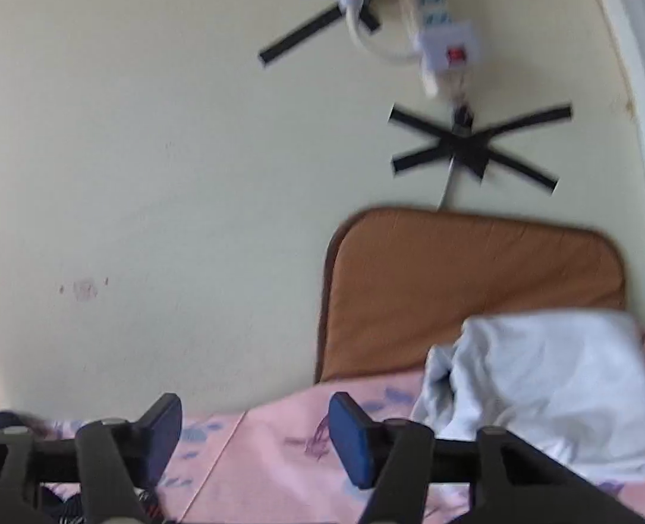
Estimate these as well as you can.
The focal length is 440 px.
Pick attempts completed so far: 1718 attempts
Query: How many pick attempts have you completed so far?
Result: I have completed 1718 pick attempts so far.
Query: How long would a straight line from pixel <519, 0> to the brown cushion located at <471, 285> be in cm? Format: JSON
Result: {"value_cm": 34.5}
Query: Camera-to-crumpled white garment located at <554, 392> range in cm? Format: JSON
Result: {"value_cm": 30.8}
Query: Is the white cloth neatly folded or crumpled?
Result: Loosely crumpled
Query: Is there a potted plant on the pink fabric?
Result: No, there is no potted plant there.
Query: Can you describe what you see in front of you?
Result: I see a brown padded cushion leaning against a pale wall, with a crumpled white cloth on pink floral fabric and a power strip with black tape above.
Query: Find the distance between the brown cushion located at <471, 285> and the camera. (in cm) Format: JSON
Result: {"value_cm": 47.4}
